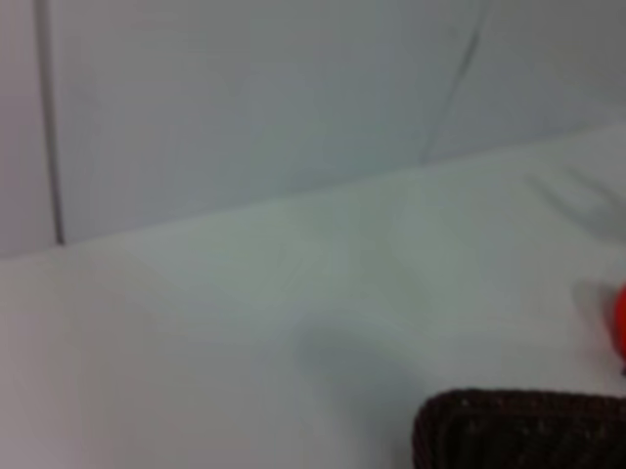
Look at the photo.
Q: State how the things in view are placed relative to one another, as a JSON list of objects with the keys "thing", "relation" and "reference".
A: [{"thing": "red object", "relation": "on", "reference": "white surface"}, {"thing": "dark textured object", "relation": "next to", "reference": "red object"}]
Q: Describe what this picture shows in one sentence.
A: A blurry view of a white surface with pale panels behind it, the rim of a dark, textured, basket-like object at the bottom right, and part of a round red object at the right edge.
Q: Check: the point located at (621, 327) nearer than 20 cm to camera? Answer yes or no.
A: no
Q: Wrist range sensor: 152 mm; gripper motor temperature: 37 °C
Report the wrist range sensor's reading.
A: 152 mm
